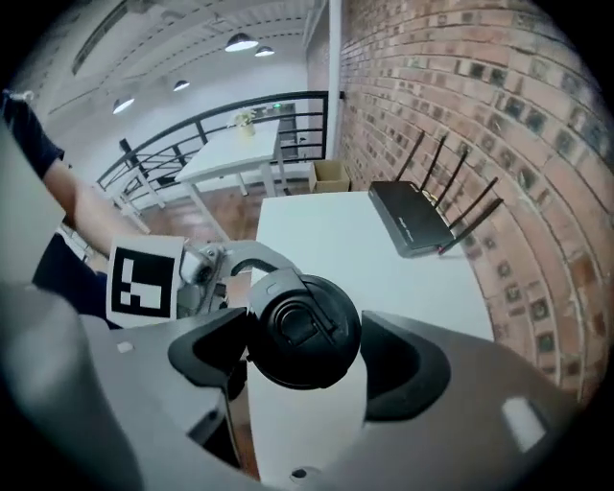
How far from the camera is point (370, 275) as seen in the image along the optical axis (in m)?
0.300

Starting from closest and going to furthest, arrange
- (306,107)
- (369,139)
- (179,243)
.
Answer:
(179,243) → (369,139) → (306,107)

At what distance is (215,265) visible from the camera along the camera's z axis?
133 mm

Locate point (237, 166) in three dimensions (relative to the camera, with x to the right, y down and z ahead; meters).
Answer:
(-0.360, -0.383, 0.656)

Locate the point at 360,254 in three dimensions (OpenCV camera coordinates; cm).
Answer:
(12.6, 3.3, 33.0)

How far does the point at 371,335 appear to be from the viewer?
66 mm

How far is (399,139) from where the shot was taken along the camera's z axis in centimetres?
52.5

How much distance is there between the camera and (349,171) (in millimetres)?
1248

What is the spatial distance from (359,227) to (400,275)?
0.158 meters

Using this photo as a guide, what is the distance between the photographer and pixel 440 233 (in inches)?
11.55

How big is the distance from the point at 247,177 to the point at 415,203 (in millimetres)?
1828

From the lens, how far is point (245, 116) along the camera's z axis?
2.335 ft

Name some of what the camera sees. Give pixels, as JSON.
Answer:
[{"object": "lid", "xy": [301, 326]}]

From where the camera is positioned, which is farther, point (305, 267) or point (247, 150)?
point (247, 150)

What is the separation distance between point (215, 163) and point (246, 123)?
0.370 metres

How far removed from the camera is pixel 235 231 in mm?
1325

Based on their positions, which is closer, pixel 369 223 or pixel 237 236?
pixel 369 223

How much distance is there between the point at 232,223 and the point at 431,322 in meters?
1.586
